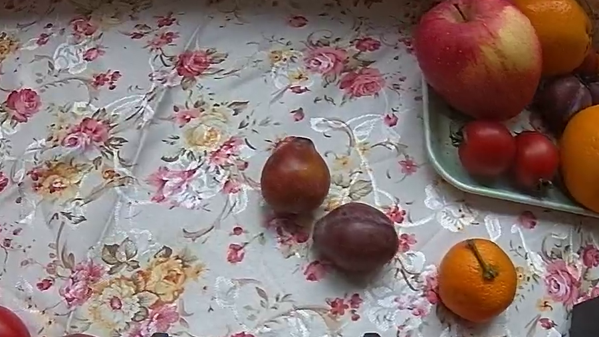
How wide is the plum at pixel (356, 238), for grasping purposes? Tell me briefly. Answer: In reality, the plum at pixel (356, 238) is 3.8 centimetres wide.
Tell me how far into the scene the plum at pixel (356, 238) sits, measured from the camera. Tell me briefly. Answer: The depth of the plum at pixel (356, 238) is 23.4 centimetres.
